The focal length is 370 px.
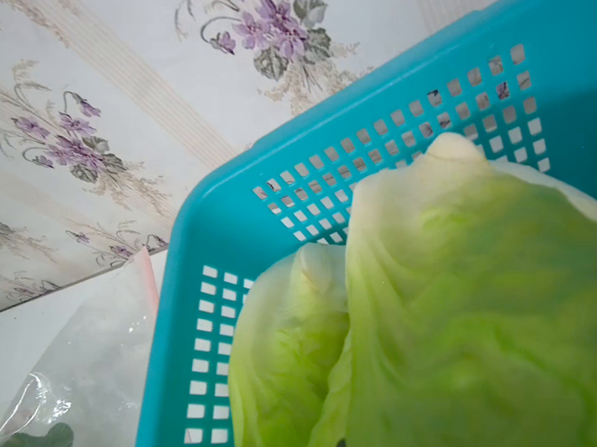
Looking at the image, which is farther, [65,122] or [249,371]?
[65,122]

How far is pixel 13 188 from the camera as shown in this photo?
1.506 feet

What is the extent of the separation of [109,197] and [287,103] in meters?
0.24

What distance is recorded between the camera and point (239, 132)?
14.51 inches

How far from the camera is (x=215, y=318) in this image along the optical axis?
231 millimetres

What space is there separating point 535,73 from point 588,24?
0.084 ft

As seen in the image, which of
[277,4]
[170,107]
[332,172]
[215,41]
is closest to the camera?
[332,172]

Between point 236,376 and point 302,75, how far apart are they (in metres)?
0.23

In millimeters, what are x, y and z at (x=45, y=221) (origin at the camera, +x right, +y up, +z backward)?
(-289, -1, -503)

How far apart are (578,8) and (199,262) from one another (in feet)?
0.74

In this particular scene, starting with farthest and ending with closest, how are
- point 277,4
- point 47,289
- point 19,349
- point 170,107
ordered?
point 47,289 > point 19,349 > point 170,107 > point 277,4

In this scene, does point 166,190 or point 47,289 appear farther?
point 47,289

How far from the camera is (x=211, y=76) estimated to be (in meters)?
0.33

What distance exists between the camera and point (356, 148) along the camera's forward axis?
0.20m

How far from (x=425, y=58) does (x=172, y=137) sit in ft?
0.90

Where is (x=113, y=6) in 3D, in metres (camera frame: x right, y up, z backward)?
(-0.123, 0.139, -0.297)

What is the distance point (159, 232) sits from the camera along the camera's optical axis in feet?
1.66

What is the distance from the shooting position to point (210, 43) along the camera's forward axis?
306 millimetres

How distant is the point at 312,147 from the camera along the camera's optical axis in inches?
8.16

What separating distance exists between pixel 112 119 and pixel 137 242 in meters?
0.19

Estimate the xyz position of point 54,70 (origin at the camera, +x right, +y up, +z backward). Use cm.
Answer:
(-18.6, 11.1, -34.3)

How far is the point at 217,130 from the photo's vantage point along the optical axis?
1.217ft

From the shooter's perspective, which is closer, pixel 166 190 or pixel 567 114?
pixel 567 114
